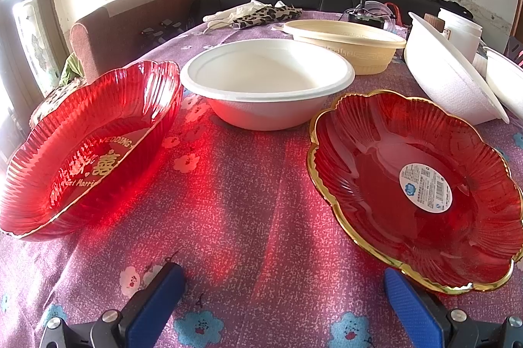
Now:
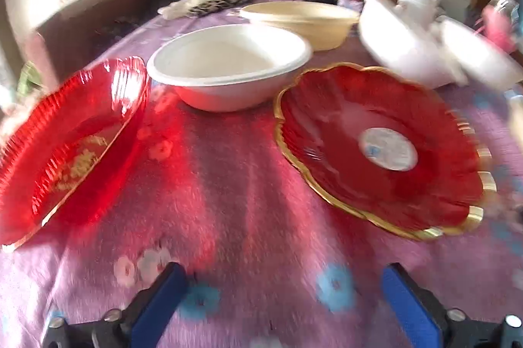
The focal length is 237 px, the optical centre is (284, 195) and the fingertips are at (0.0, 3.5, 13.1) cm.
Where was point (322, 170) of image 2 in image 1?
[354, 205]
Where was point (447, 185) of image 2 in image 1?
[484, 233]
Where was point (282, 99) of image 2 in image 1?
[319, 123]
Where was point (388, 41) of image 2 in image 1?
[433, 70]
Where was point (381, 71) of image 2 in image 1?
[425, 101]
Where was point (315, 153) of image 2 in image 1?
[348, 185]
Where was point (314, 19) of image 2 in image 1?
[358, 40]
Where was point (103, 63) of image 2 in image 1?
[138, 64]
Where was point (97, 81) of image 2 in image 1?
[130, 82]
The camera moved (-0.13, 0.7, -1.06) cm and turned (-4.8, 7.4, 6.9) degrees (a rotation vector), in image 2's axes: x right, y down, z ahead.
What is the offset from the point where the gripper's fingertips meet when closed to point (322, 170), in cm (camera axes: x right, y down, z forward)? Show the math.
In image 1: (354, 205)
Lens distortion: too large to triangulate
Estimated depth ≈ 13.6 cm
Right of the camera = (x − centre x) × depth / focal length = (322 − 284) × 13.6 / 237 = 2.2 cm
Down from the camera = (y − centre y) × depth / focal length = (170 − 195) × 13.6 / 237 = -1.4 cm
Offset = (right, down, depth) − fingertips = (2.2, -1.4, 13.6) − (0.0, 3.5, 13.1) = (2.2, -4.9, 0.5) cm
Between the fingers? no
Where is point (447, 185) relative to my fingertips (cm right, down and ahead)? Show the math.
In image 1: (484, 233)
Lens distortion: too large to triangulate
Estimated depth ≈ 13.6 cm
Right of the camera ≈ 11.4 cm
Down from the camera ≈ -0.7 cm
Offset = (right, down, depth) − fingertips = (11.4, -0.7, 13.6) − (0.0, 3.5, 13.1) = (11.4, -4.2, 0.5) cm
Between the fingers? no
